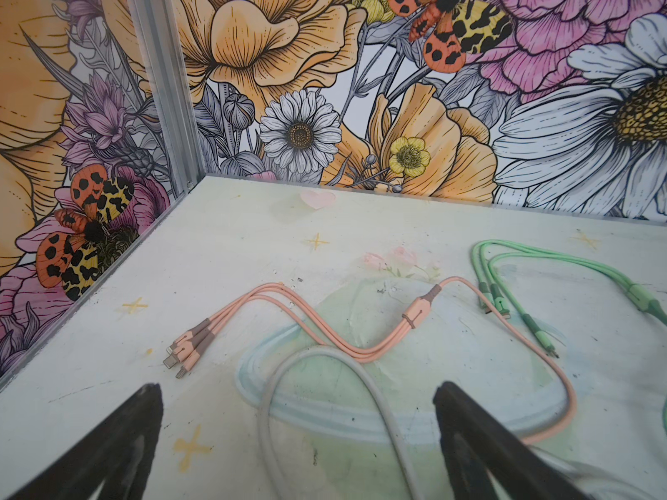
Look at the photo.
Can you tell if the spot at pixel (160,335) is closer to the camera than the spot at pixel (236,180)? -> yep
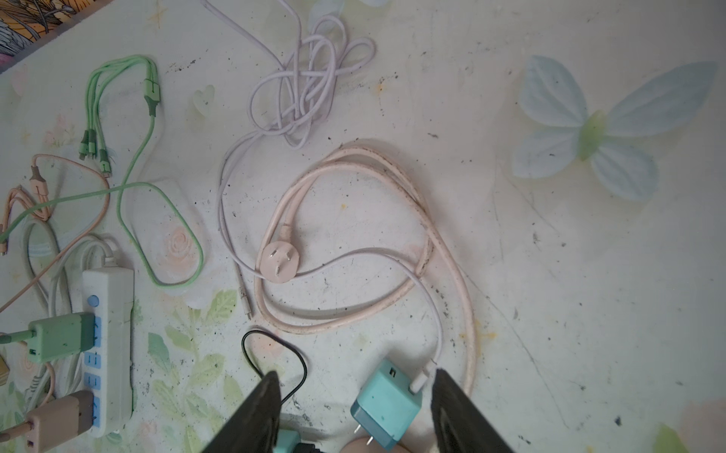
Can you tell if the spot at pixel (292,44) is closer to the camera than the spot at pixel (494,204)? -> nope
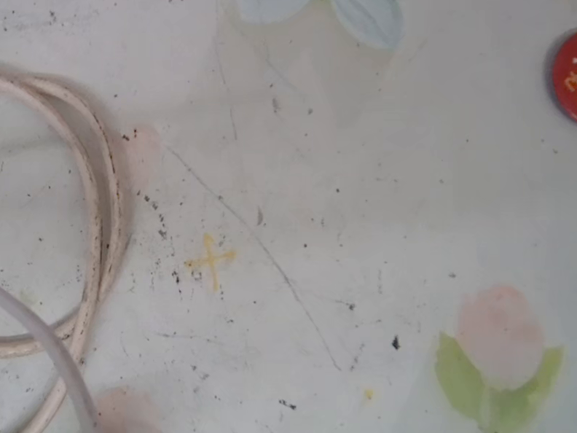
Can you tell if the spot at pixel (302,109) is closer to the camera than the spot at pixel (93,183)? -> nope
